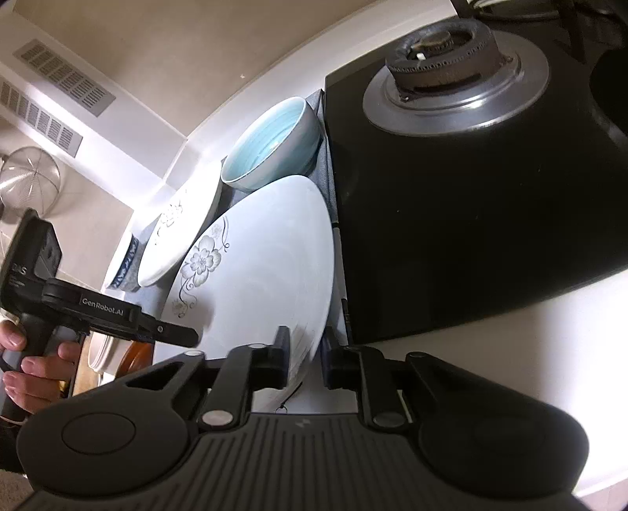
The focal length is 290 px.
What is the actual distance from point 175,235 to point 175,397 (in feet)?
1.427

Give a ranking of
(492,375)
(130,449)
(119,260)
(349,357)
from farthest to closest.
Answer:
1. (119,260)
2. (492,375)
3. (349,357)
4. (130,449)

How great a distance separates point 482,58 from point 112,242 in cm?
72.0

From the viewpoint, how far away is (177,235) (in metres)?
0.449

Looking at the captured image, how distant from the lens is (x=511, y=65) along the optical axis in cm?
17.2

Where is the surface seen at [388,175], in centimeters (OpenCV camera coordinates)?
(7.1, -7.1, 22.6)

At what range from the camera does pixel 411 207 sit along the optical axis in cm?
19.9

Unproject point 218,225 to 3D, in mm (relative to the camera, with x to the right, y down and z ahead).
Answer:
(-76, -36, 269)

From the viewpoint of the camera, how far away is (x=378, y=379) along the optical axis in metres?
0.075

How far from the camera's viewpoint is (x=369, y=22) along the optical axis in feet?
1.234

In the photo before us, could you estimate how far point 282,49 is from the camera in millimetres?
451

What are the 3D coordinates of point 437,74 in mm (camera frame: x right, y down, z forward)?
(119, -165, 200)

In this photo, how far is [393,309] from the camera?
0.175 meters

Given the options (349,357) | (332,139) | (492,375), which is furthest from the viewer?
(332,139)

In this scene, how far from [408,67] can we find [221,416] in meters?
0.292

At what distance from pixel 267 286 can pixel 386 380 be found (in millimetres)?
149

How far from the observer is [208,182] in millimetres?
438

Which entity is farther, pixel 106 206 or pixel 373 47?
pixel 106 206

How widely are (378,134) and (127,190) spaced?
22.59 inches

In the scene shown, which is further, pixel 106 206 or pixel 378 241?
pixel 106 206

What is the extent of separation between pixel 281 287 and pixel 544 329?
16.7 cm

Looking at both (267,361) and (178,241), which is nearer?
(267,361)

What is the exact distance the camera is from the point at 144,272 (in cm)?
42.9
